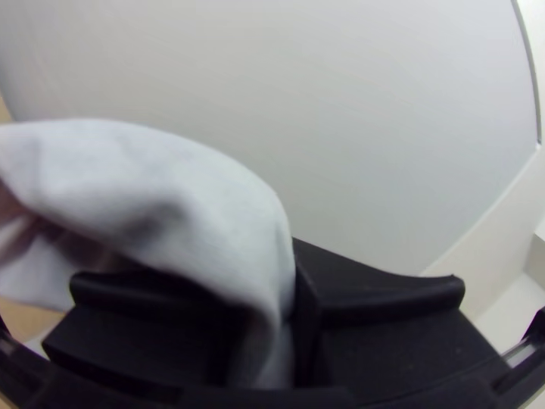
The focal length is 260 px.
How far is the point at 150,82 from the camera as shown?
34.3 centimetres

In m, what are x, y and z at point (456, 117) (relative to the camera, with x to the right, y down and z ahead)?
(0.434, -0.188, 0.474)

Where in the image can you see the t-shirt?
(156, 189)

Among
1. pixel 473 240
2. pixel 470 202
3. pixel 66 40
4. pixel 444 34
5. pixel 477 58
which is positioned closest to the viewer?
pixel 66 40

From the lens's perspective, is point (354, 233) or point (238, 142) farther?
point (354, 233)

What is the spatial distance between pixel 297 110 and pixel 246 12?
0.606 ft

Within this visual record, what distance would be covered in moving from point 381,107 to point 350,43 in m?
0.133

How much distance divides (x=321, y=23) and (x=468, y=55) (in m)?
0.392

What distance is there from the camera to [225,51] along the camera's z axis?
34.5cm

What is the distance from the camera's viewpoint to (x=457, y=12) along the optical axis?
0.353 m

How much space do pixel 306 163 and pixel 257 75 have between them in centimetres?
17.6

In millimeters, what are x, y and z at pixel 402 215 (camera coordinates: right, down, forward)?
(305, 33, 561)

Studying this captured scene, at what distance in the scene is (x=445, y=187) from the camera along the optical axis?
1.823ft

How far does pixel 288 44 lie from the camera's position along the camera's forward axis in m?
0.357

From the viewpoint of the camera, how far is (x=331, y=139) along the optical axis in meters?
0.445

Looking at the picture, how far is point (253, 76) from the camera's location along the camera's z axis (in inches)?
14.63

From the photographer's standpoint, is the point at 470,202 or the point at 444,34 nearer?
the point at 444,34

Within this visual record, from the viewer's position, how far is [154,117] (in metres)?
0.370
